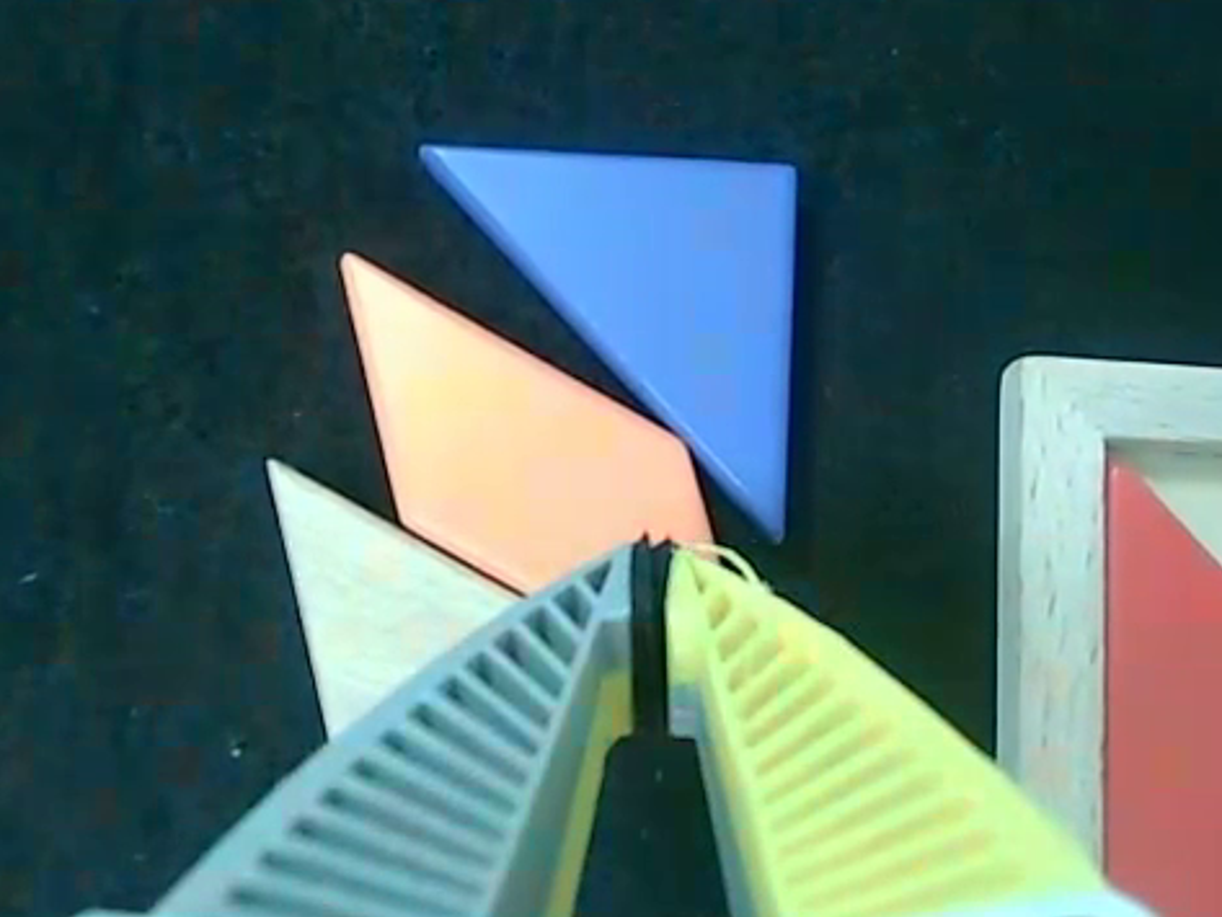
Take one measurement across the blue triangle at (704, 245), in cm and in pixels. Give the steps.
True size ≈ 3.3 cm
Edge pixels: (595, 347), (788, 168)
Size in pixels = sqrt((788 - 595)^2 + (347 - 168)^2) = 263 px
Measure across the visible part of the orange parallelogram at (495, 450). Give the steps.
True size ≈ 2.5 cm
Edge pixels: (442, 546), (544, 366)
Size in pixels = sqrt((544 - 442)^2 + (546 - 366)^2) = 207 px
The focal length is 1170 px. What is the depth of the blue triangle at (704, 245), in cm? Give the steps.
Distance = focal length * true size / size in pixels = 1170 * 3.3 / 263 = 14.7 cm
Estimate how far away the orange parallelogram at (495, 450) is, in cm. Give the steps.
Distance = focal length * true size / size in pixels = 1170 * 2.5 / 207 = 14.1 cm
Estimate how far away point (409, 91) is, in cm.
15.7
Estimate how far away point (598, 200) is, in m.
0.147
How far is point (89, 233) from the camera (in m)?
0.151
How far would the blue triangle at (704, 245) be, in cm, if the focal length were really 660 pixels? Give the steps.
Distance = focal length * true size / size in pixels = 660 * 3.3 / 263 = 8.3 cm
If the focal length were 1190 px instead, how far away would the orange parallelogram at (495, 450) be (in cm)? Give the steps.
Distance = focal length * true size / size in pixels = 1190 * 2.5 / 207 = 14.4 cm
